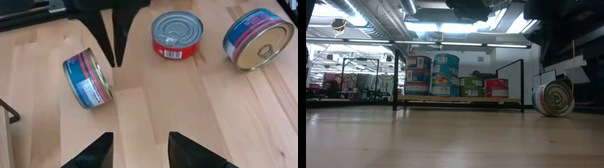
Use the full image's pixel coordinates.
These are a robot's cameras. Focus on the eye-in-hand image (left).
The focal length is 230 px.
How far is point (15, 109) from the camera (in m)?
0.36
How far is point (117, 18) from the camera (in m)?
0.21
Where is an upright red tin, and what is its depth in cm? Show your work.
Location: (177, 35)
Opposite edges: (152, 35), (201, 35)
Apparent size = 201 − 152 = 49 px
Physical size ≈ 8.0 cm
Depth = focal length × physical size / apparent size = 230 × 8.0 / 49 = 37.6 cm
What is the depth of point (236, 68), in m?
0.37
